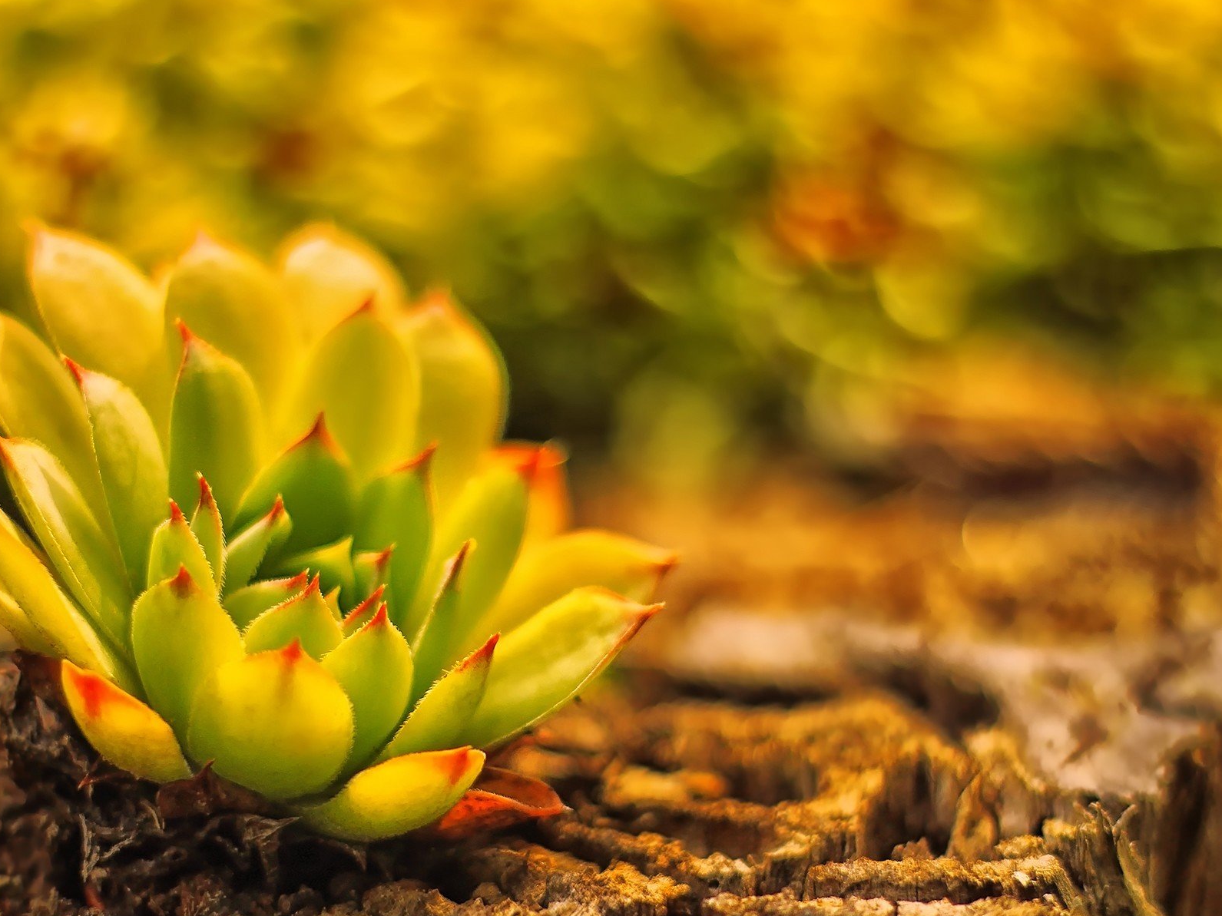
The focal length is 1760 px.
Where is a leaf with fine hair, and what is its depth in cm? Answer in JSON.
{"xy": [552, 660], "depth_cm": 14.0}
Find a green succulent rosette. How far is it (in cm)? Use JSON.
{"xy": [279, 526], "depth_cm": 13.8}
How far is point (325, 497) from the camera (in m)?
0.141
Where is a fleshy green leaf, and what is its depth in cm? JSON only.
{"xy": [126, 463], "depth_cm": 13.7}
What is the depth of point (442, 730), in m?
0.134
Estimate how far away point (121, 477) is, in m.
0.137
